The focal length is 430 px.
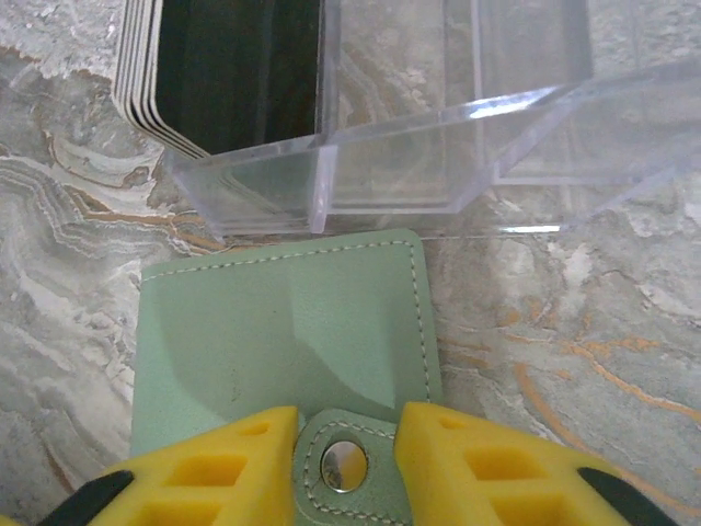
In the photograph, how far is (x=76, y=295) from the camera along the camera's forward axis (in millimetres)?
133

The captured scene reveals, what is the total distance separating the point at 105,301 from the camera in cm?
12.9

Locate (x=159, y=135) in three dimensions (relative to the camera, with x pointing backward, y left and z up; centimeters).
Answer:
(-7.1, 3.2, 2.1)

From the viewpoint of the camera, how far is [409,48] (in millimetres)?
120

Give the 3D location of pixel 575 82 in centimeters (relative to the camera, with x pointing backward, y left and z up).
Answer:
(-10.7, -5.6, 4.5)

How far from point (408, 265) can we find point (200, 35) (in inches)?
2.48

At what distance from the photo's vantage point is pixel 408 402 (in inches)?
3.59

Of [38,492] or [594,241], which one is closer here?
[594,241]

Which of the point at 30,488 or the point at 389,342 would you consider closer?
the point at 389,342

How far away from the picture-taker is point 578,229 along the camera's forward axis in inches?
3.98

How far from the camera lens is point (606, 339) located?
0.095 meters

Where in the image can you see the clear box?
(460, 122)

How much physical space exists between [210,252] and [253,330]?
3.3 centimetres

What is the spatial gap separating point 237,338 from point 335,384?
0.027 meters

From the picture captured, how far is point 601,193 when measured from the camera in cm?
10.1

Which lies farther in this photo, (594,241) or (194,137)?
(594,241)

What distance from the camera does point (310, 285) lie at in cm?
10.3

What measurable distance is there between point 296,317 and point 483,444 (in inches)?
1.97
